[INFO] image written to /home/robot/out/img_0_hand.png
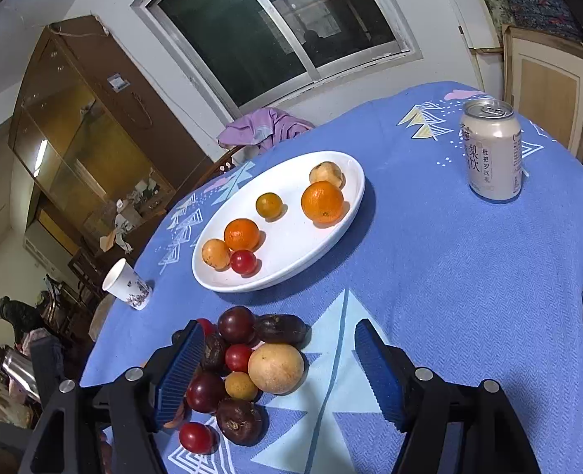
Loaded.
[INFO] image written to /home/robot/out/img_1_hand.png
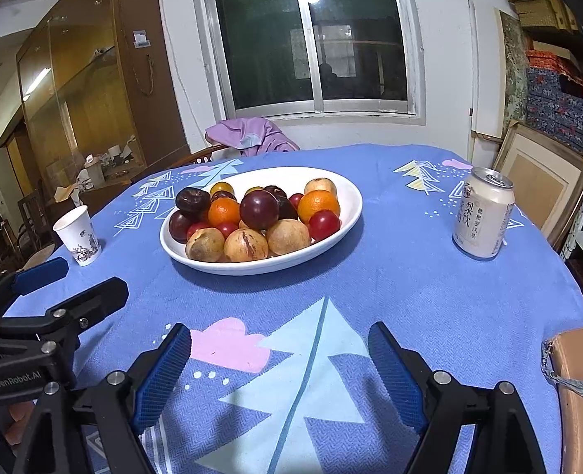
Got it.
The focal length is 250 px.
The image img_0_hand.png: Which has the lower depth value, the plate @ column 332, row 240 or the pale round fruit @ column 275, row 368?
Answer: the pale round fruit
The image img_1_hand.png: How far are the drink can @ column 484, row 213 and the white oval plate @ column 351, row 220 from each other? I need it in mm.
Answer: 145 mm
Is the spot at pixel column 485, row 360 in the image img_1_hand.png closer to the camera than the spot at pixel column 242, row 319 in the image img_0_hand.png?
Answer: yes
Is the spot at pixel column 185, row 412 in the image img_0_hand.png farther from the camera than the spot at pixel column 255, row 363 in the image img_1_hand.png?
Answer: yes
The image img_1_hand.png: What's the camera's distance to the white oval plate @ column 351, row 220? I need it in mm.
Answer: 255 mm
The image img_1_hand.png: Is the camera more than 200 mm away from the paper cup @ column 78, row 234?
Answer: yes
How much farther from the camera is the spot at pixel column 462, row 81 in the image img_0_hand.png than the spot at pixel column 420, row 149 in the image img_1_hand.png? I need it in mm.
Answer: 407 mm
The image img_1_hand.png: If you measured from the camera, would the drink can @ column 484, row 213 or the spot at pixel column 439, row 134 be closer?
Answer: the drink can @ column 484, row 213
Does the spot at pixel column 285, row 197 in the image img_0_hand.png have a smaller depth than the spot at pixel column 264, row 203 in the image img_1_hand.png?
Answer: no
